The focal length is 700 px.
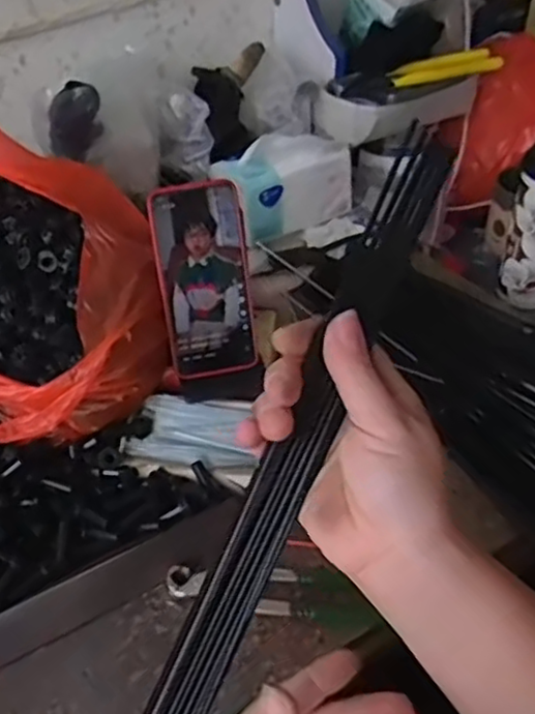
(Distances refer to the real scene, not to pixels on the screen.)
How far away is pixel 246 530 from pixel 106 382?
282mm

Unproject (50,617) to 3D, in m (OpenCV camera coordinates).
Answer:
(-0.162, 0.195, 0.496)

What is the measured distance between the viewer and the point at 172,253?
608mm

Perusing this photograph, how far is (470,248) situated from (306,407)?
2.353ft

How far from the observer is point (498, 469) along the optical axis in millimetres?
601

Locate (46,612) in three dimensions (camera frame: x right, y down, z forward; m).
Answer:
(-0.165, 0.191, 0.496)

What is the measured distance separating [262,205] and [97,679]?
0.54m

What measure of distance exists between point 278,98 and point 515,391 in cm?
45.9

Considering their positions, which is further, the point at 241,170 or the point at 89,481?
the point at 241,170

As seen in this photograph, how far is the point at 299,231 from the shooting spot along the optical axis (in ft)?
2.82

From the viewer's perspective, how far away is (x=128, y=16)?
84.0 centimetres

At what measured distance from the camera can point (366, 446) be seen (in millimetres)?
295

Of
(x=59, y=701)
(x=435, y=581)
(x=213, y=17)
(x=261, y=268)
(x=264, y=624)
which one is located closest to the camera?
(x=435, y=581)

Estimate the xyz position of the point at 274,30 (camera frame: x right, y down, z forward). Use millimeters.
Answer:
(5, -423, 961)

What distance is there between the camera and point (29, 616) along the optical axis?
0.49 metres

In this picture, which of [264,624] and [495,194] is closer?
[264,624]

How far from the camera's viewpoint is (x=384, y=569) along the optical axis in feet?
0.99

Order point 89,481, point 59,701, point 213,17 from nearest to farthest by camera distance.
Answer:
point 59,701 < point 89,481 < point 213,17

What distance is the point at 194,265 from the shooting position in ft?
2.01

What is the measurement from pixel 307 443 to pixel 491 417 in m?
0.35

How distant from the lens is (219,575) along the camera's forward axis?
328 mm

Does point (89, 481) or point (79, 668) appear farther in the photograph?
point (89, 481)

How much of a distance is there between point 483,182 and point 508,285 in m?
0.15
